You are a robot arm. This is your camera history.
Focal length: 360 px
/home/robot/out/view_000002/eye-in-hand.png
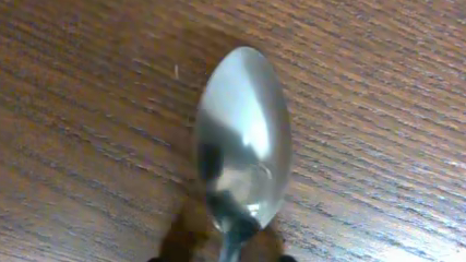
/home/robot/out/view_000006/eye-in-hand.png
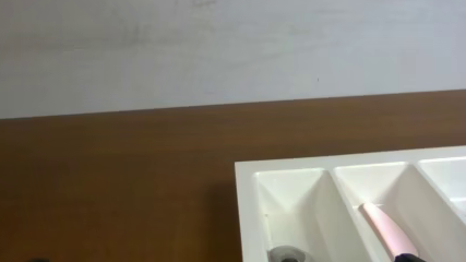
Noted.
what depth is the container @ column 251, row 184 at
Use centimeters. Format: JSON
{"result_cm": 33.2}

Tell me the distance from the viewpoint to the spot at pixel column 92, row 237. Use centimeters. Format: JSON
{"result_cm": 34.7}

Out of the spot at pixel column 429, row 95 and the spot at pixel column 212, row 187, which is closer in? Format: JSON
{"result": "spot at pixel column 212, row 187"}

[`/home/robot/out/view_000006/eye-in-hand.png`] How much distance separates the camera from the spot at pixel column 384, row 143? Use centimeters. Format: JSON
{"result_cm": 47.4}

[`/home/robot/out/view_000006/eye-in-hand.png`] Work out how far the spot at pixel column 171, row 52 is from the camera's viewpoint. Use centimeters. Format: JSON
{"result_cm": 58.0}

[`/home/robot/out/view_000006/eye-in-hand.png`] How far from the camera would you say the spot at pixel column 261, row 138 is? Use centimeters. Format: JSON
{"result_cm": 50.9}

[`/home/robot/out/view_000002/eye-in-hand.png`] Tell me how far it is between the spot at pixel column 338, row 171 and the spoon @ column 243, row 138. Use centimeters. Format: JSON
{"result_cm": 2.9}

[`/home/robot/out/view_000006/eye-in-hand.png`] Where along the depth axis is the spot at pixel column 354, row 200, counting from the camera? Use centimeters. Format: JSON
{"result_cm": 36.1}

